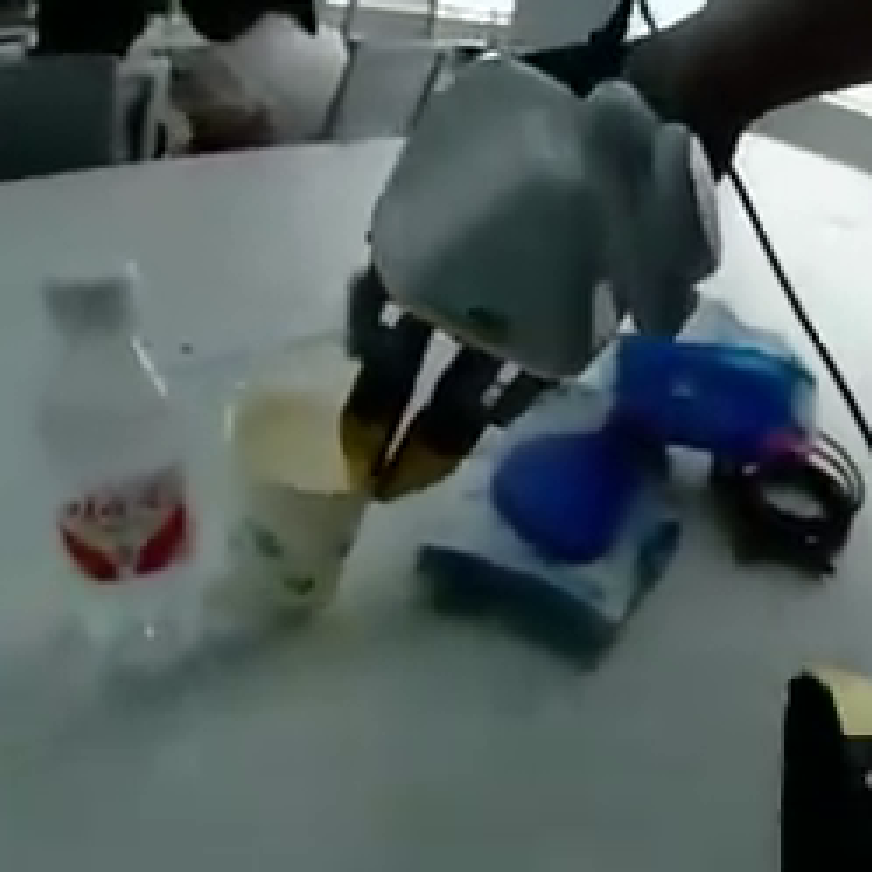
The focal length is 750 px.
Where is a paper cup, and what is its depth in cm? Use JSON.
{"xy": [299, 513], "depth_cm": 28.8}
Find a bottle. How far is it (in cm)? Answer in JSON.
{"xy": [113, 425], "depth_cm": 23.6}
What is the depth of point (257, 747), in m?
0.259
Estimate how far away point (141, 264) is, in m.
0.653
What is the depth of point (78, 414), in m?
0.231
